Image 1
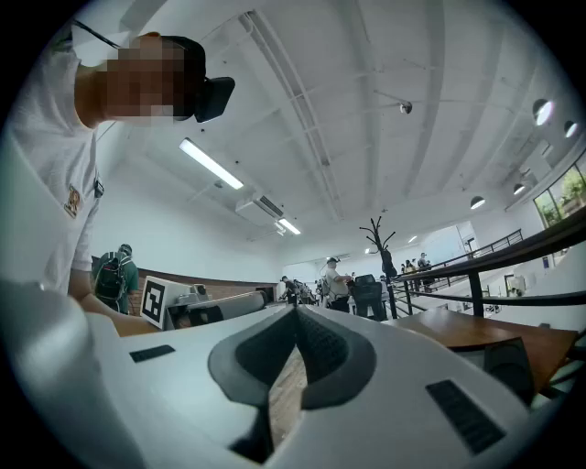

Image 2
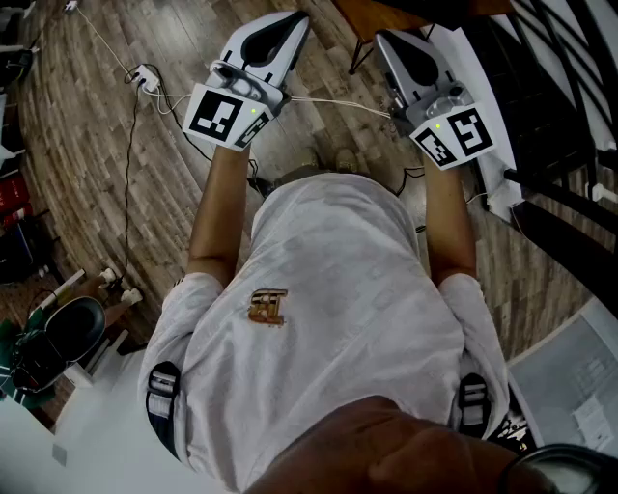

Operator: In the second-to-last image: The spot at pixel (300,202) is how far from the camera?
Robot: Somewhere near 4.29 m.
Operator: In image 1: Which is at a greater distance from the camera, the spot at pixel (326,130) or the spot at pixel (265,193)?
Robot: The farther one is the spot at pixel (265,193).
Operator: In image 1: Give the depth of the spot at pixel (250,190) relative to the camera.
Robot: Maybe 3.31 m.
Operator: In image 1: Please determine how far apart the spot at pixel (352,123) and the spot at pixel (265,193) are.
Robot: That's roughly 2.41 m.
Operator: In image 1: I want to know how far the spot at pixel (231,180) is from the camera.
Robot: Depth: 2.43 m.
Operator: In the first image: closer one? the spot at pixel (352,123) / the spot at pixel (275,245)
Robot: The spot at pixel (352,123).
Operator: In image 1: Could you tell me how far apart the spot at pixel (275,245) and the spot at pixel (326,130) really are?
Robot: It's about 4.68 m.
